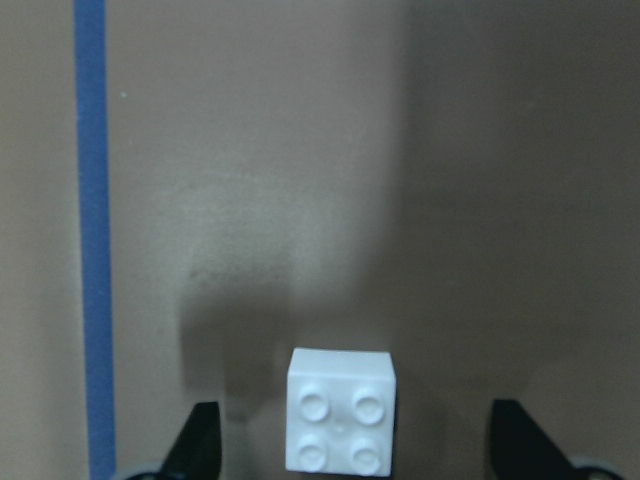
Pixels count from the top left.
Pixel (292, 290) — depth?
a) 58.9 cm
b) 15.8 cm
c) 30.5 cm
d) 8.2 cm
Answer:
b)
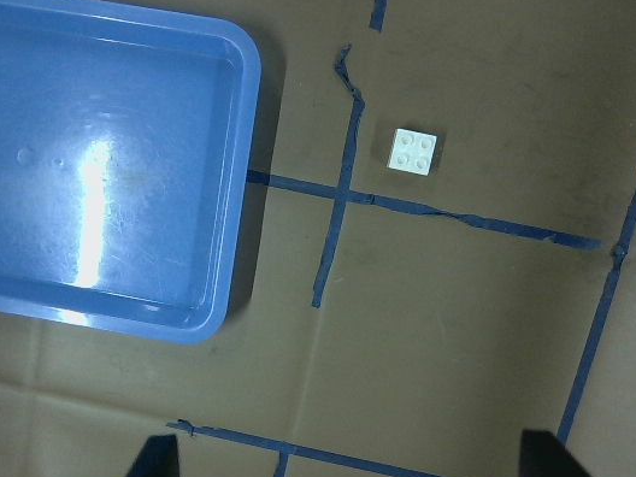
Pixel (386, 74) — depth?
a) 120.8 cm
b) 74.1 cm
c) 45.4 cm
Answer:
c)
